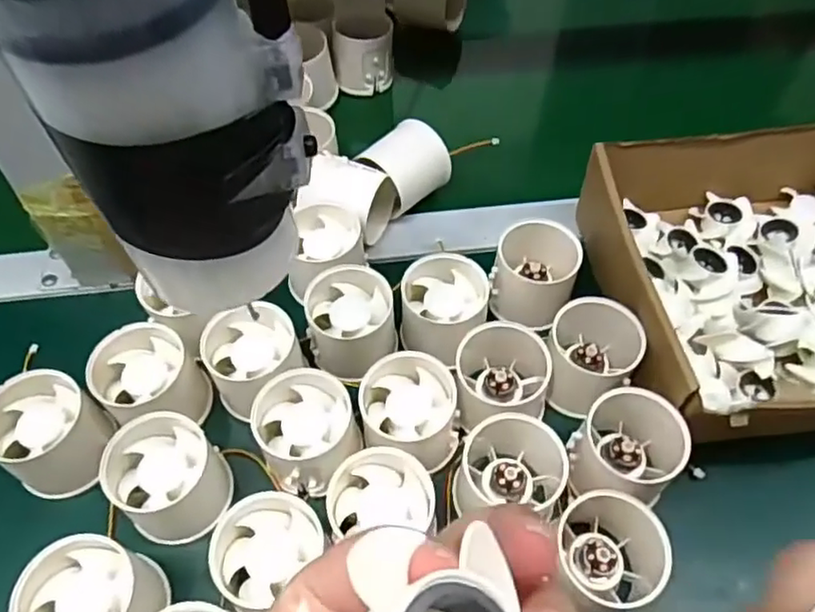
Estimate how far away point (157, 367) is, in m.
0.336
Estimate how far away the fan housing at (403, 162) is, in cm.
46.3
